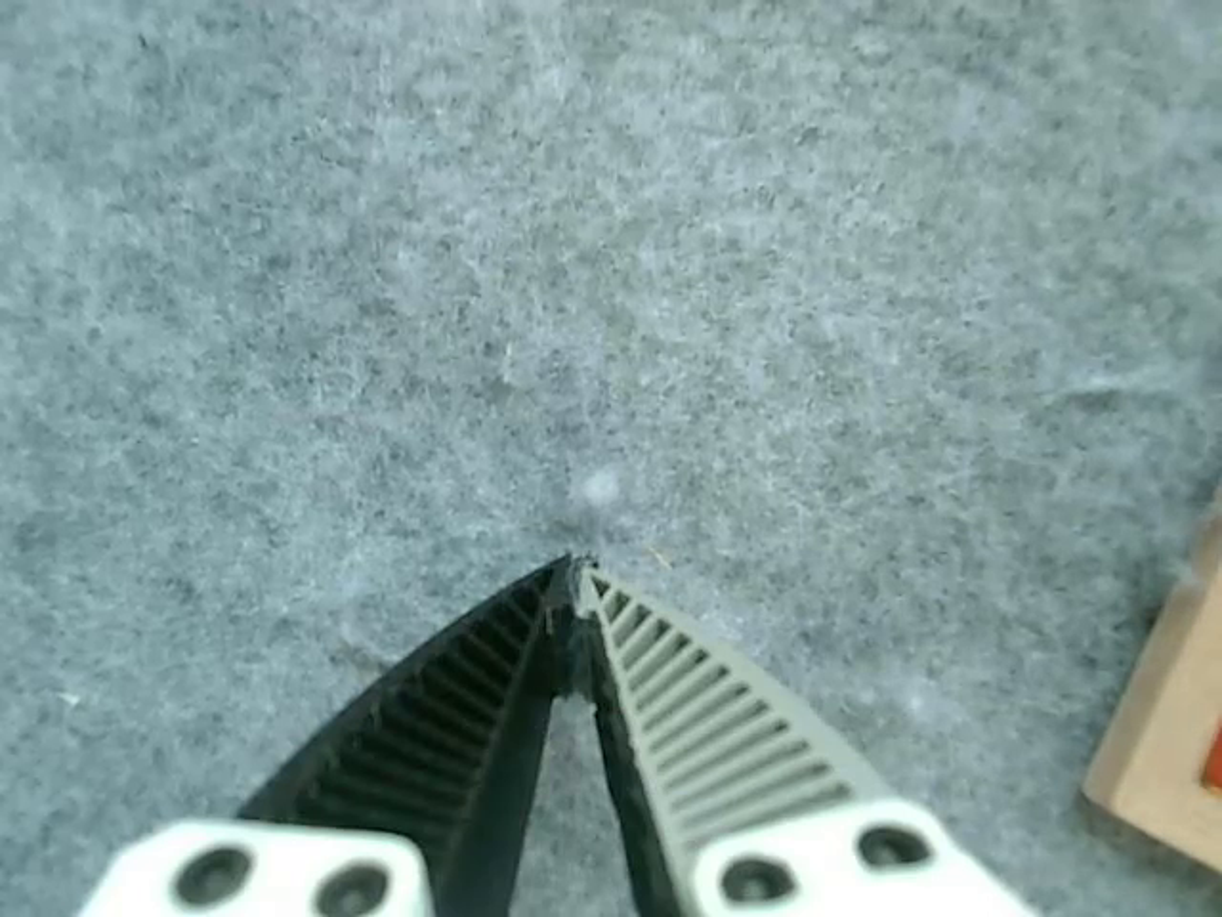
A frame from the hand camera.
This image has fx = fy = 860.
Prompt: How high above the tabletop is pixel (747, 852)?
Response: Its height is 5.9 cm.

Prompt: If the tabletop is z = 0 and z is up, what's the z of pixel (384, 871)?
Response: Its height is 6.0 cm.

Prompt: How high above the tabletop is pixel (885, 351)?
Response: Its height is 0.0 cm.

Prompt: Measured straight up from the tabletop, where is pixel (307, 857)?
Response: It's 6.0 cm up.

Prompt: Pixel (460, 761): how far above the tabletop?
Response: Its height is 4.3 cm.

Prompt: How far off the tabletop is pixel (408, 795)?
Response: Its height is 4.7 cm.

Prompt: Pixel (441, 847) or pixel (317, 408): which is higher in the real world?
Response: It's pixel (441, 847).

